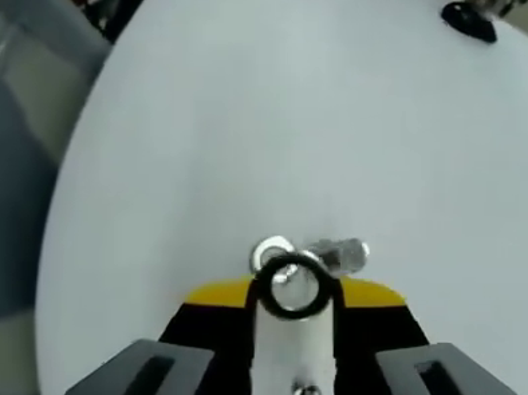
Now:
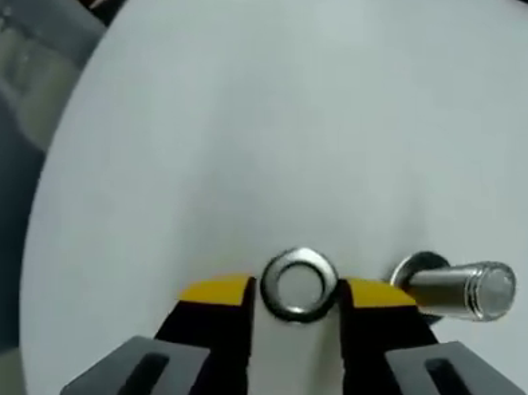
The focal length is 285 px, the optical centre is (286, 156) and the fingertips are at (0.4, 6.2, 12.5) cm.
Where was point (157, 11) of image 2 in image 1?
[156, 31]
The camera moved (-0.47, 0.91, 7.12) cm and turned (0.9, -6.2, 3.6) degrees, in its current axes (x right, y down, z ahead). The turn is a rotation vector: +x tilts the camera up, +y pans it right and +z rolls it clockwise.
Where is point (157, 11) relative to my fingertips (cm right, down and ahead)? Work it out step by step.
Match in image 1: (156, 31)
Lens distortion: too large to triangulate
Estimated depth ≈ 20.9 cm
Right of the camera ≈ -11.4 cm
Down from the camera ≈ -12.8 cm
From the fingertips = (right, down, depth) - fingertips = (-11.4, -12.8, 20.9) - (0.4, 6.2, 12.5) = (-11.8, -19.0, 8.4) cm
Is that point where the fingertips would close? no
